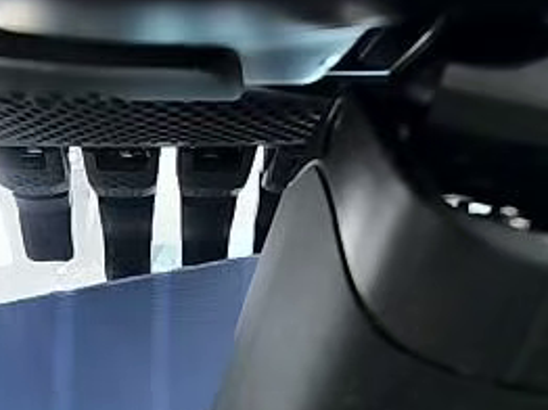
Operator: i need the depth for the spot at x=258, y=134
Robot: 3.3 in
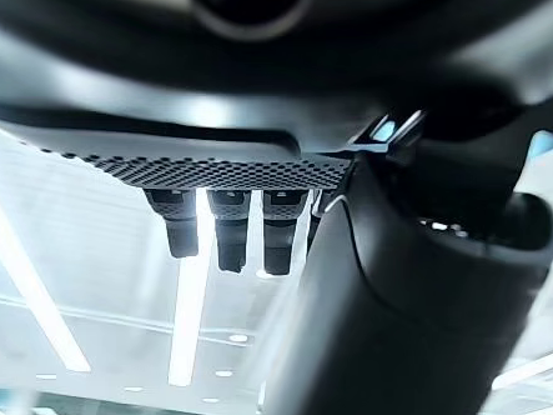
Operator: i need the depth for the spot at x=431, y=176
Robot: 2.3 in
